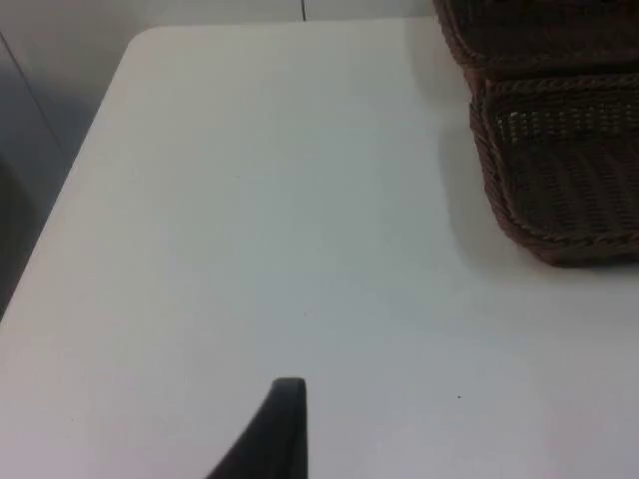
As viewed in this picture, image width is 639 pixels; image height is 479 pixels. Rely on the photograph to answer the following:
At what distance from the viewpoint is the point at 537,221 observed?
1.651 feet

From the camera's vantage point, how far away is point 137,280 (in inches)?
20.17

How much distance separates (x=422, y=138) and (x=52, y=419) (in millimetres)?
406

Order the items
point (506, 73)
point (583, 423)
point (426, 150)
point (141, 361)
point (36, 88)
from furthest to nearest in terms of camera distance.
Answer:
1. point (36, 88)
2. point (426, 150)
3. point (506, 73)
4. point (141, 361)
5. point (583, 423)

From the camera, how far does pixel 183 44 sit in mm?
746

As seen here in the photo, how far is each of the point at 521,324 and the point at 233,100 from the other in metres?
0.389

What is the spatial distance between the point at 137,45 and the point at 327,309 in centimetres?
46.3

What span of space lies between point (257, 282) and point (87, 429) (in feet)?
0.539

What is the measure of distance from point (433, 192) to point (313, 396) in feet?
0.740

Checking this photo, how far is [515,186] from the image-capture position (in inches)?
20.89

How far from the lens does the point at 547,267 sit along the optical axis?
0.492 metres

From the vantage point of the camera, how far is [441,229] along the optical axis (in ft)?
1.728

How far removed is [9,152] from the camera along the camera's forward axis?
937 millimetres

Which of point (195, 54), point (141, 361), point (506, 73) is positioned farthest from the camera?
point (195, 54)

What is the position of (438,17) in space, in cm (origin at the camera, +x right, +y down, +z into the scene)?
(11.6, -23.4, 61.9)

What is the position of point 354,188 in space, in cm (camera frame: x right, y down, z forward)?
(2.9, -5.8, 56.7)

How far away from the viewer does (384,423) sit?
0.418 metres

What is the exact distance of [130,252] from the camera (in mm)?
533

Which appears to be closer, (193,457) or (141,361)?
(193,457)

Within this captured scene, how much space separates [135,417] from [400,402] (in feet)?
0.611

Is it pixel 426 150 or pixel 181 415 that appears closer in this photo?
pixel 181 415

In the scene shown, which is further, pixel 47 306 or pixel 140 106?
pixel 140 106

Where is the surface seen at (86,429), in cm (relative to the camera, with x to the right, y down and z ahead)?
(-16.5, 12.4, 42.9)
